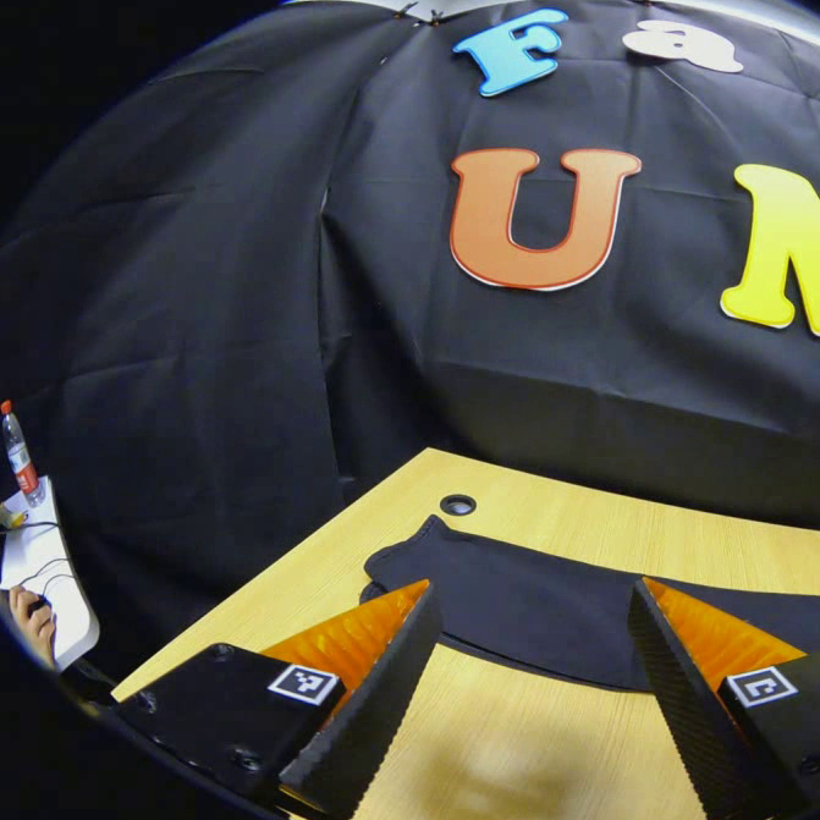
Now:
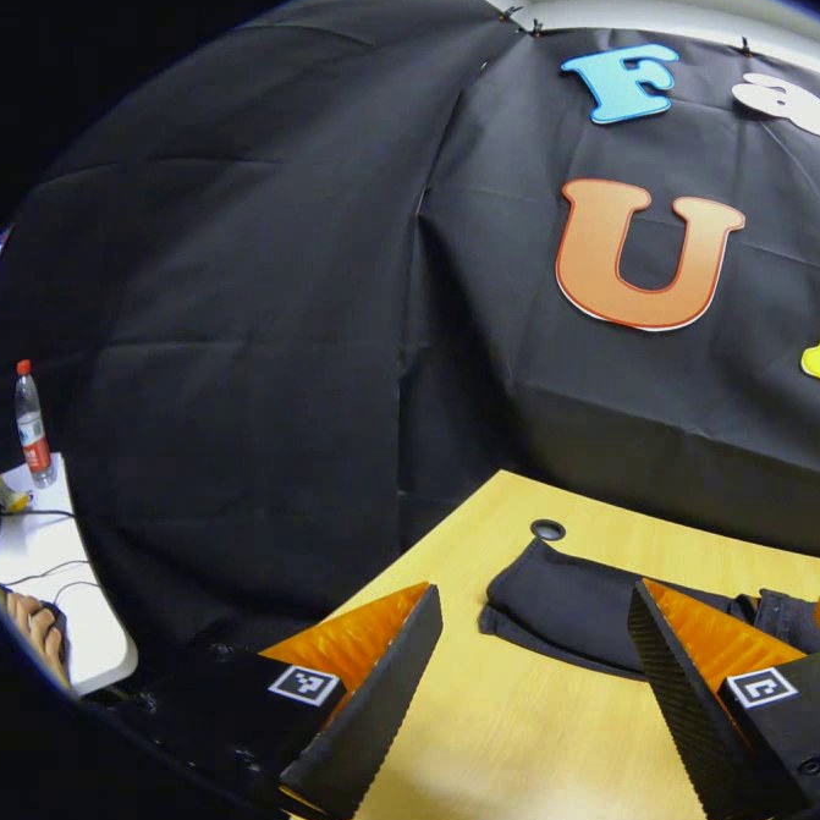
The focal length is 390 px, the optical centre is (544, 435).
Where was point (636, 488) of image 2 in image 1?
[559, 456]
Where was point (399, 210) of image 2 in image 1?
[305, 213]
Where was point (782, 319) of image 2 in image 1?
[693, 260]
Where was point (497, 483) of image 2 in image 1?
[420, 461]
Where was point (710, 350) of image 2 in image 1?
[616, 302]
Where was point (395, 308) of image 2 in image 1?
[311, 304]
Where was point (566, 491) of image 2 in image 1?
[491, 465]
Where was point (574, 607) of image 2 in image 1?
[461, 583]
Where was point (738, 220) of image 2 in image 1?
[633, 164]
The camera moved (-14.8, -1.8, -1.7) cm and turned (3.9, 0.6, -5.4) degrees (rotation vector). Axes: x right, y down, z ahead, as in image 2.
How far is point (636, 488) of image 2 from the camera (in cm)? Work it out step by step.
Match in image 1: (559, 456)
Lens distortion: too large to triangulate
Estimated depth ≈ 66.6 cm
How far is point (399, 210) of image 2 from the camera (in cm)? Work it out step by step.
Match in image 1: (305, 213)
Lens distortion: too large to triangulate
Estimated depth ≈ 54.8 cm
